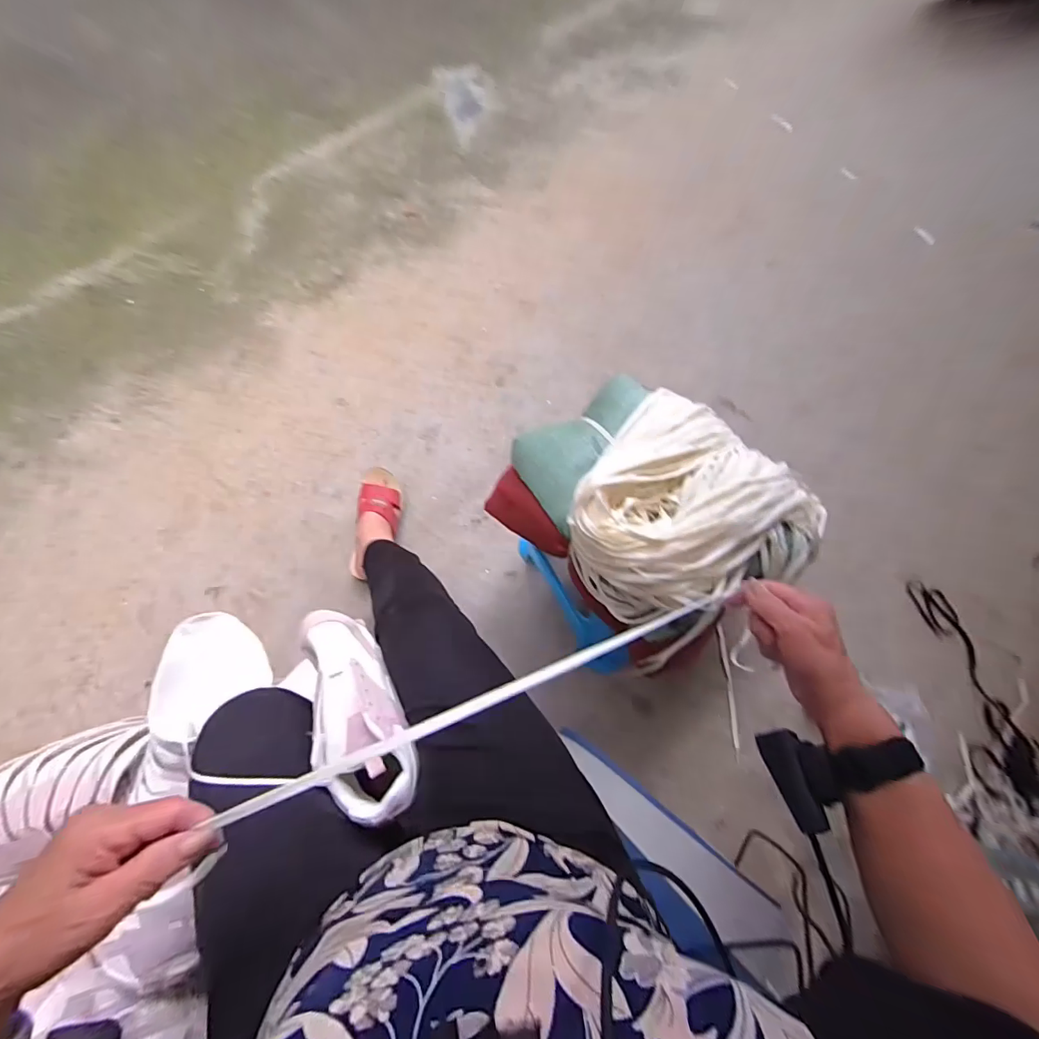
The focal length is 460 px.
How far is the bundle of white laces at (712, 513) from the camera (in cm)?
59.0
